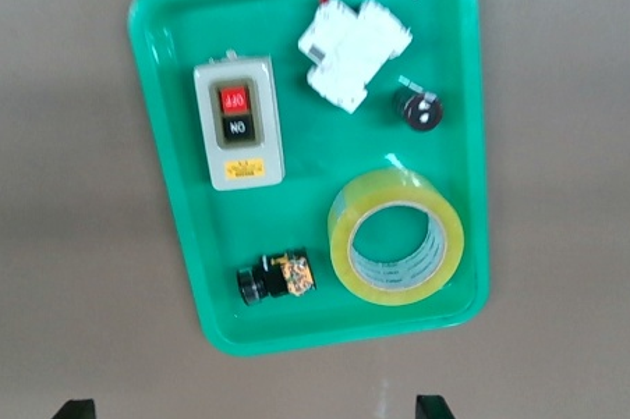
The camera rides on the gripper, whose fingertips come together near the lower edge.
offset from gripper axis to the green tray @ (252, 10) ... Left: 22 millimetres / up: 191 millimetres.
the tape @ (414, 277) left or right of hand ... Right.
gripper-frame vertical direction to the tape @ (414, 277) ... Down.
